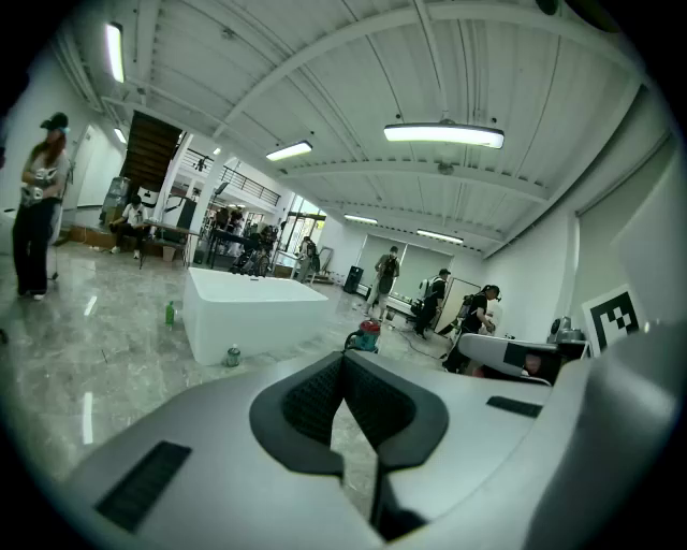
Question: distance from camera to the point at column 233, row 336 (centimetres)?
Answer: 114.7 centimetres

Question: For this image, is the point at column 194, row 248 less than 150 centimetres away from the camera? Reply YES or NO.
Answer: NO

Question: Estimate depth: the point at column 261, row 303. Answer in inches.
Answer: 51.3 inches

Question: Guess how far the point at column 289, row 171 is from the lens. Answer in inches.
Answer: 147.9 inches

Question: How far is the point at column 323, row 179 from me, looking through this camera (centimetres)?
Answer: 395.2 centimetres

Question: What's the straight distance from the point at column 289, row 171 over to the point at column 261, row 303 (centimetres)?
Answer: 390.2 centimetres

